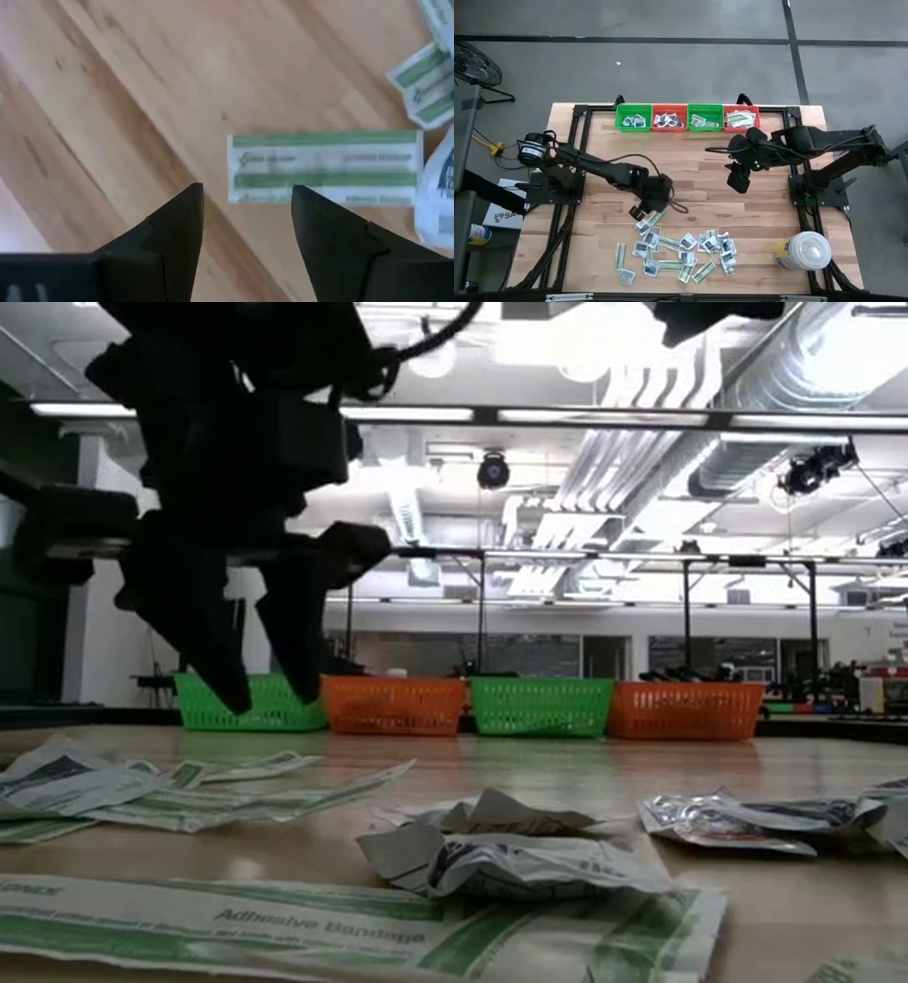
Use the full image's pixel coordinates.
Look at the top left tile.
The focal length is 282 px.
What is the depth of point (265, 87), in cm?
13.5
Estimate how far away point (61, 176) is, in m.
0.148
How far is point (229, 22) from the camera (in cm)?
13.8
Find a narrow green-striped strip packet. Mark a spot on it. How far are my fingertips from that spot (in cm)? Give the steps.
Where the fingertips would meet: pixel (253, 201), depth: about 11.0 cm
Narrow green-striped strip packet: pixel (325, 167), depth: about 13.1 cm
Forward = object depth - fingertip depth = 13.1 - 11.0 = 2.1 cm
Right of the fingertips: about 3.5 cm
Down from the fingertips: about -1.2 cm
Total distance = sqrt(forward^2 + right^2 + down^2) = sqrt(2.1^2 + 3.5^2 + (-1.2)^2) = 4.3 cm
